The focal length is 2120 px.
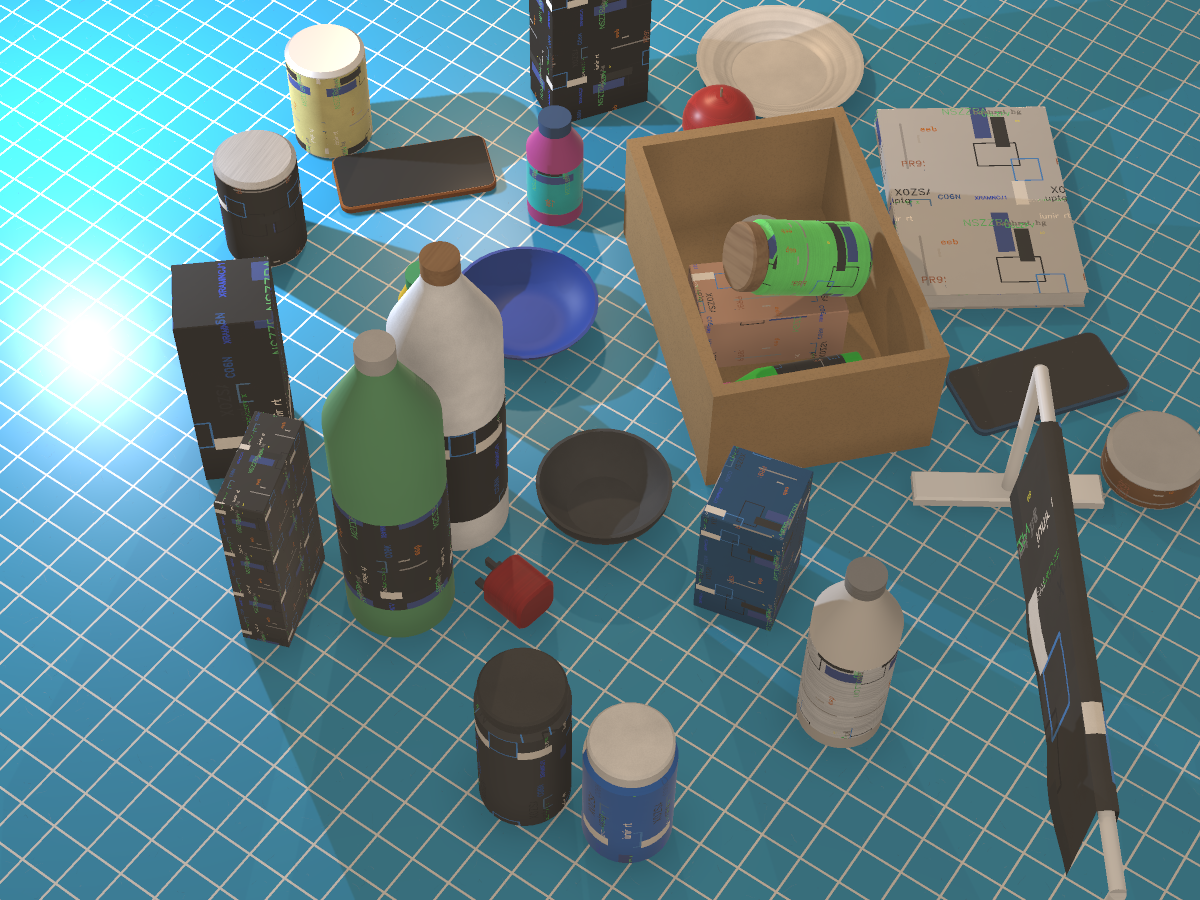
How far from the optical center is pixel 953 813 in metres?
1.610

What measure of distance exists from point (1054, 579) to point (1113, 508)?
25.3cm

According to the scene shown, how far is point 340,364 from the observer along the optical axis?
1.870 meters

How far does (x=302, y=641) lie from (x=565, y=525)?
231 mm

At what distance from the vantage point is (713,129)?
1885 millimetres

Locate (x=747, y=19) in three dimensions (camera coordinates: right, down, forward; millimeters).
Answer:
(149, -434, 2131)

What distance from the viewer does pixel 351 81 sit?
1.955 m

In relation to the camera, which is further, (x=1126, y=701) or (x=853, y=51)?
(x=853, y=51)

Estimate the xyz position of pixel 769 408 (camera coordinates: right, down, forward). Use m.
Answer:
(0.139, -0.034, 1.729)

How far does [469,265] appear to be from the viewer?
1904 millimetres

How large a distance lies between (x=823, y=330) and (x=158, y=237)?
0.621 metres

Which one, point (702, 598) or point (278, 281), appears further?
point (278, 281)

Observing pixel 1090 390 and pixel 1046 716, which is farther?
pixel 1090 390

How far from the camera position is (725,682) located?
1.678 m

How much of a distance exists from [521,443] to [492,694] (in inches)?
14.66

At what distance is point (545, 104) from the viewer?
6.737 ft

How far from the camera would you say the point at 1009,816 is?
1609mm
